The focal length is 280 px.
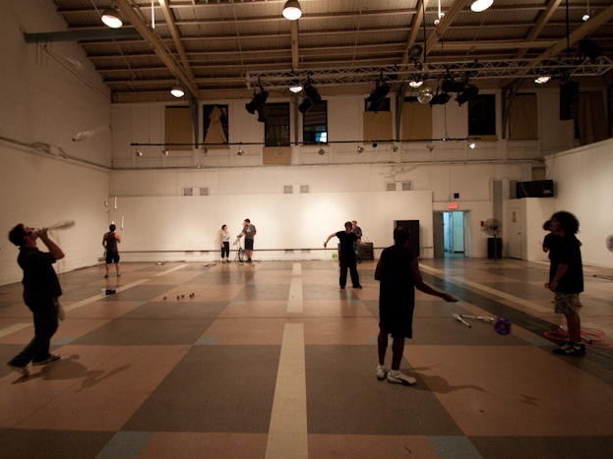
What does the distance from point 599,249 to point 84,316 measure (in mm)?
15405

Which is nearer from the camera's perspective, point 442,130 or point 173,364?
point 173,364

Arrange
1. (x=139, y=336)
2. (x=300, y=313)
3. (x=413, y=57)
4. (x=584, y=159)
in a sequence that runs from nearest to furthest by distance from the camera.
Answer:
(x=139, y=336)
(x=300, y=313)
(x=413, y=57)
(x=584, y=159)

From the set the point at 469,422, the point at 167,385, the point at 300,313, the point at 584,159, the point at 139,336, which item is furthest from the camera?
the point at 584,159

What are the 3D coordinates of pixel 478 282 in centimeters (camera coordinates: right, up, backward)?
(472, -146, -804)

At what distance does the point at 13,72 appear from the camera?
8126mm

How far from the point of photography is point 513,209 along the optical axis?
13.1m

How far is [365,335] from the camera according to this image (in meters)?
4.29

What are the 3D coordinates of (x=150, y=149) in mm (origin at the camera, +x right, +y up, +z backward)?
(-7563, 3840, -13426)

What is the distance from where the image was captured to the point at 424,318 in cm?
507

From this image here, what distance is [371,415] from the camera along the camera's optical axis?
98.2 inches

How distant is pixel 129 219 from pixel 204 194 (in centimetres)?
358

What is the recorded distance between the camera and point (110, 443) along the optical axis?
2117 mm

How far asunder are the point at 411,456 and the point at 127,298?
6609 mm

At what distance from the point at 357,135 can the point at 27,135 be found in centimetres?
1228

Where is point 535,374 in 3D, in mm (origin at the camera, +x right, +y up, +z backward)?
(2499, -1593, -3217)

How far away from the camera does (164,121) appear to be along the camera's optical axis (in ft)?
44.1

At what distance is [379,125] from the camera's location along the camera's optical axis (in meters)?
13.5

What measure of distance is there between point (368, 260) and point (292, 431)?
10.8 m

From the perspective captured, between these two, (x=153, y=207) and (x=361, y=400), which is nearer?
(x=361, y=400)

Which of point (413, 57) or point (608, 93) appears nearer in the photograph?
point (413, 57)

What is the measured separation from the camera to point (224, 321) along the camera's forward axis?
4.89 metres

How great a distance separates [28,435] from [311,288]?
575cm
